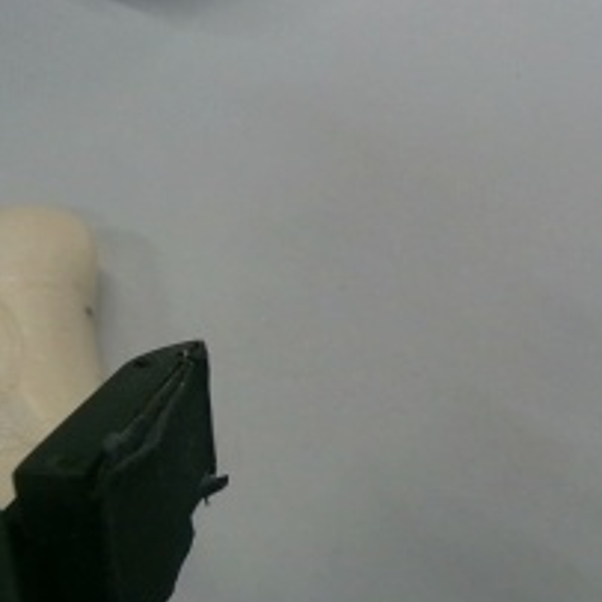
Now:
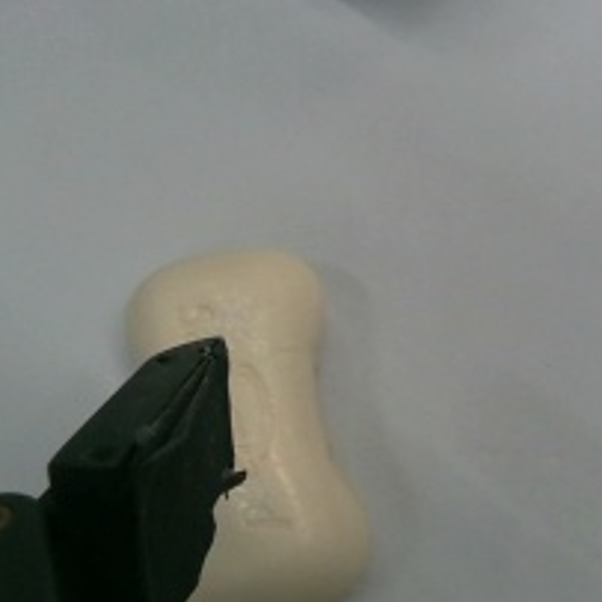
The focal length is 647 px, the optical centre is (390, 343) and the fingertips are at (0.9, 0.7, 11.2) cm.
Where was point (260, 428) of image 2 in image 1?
[8, 359]
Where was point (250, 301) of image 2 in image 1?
[0, 241]
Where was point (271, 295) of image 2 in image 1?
[26, 235]
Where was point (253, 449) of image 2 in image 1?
[1, 380]
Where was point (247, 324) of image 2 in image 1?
out of view
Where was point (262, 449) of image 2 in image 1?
[11, 379]
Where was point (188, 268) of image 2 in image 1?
out of view
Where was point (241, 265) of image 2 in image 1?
out of view
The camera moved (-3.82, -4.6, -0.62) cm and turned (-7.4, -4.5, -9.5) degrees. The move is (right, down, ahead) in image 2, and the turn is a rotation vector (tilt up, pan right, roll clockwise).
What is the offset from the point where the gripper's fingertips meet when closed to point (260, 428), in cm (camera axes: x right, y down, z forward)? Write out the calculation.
In image 1: (8, 359)
Lens distortion: small
Corrected for the turn = (8, 359) rotated by (7.4, 4.5, 9.5) degrees = (79, 219)
Disparity in y = 219 - 428 = -209 px
Pixels from centre = 219 - 343 = -124 px
Depth = (focal length · move down - pixels from centre · move ahead) / disparity = (647 · (-4.6) - (-124) · (-0.62)) / (-209) = (-2976.2 - 76.88) / (-209) = -3053.08 / (-209) = 14.6 cm
Right of the camera = (x - centre x) · depth / focal length = (260 - 390) · 14.6 / 647 = -2.9 cm
Down from the camera = (y - centre y) · depth / focal length = (428 - 343) · 14.6 / 647 = 1.9 cm
Offset = (right, down, depth) - fingertips = (-2.9, 1.9, 14.6) - (0.9, 0.7, 11.2) = (-3.8, 1.2, 3.4) cm
Between the fingers? no
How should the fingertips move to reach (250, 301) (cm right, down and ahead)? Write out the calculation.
In image 1: (0, 241)
Lens distortion: small
Corrected for the turn = (0, 241) rotated by (7.4, 4.5, 9.5) degrees = (83, 100)
Disparity in y = 100 - 301 = -201 px
Pixels from centre = 100 - 343 = -243 px
Depth = (focal length · move down - pixels from centre · move ahead) / disparity = (647 · (-4.6) - (-243) · (-0.62)) / (-201) = (-2976.2 - 150.66) / (-201) = -3126.86 / (-201) = 15.6 cm
Right of the camera = (x - centre x) · depth / focal length = (250 - 390) · 15.6 / 647 = -3.4 cm
Down from the camera = (y - centre y) · depth / focal length = (301 - 343) · 15.6 / 647 = -1.0 cm
Offset = (right, down, depth) - fingertips = (-3.4, -1.0, 15.6) - (0.9, 0.7, 11.2) = (-4.3, -1.7, 4.4) cm
Between the fingers? no
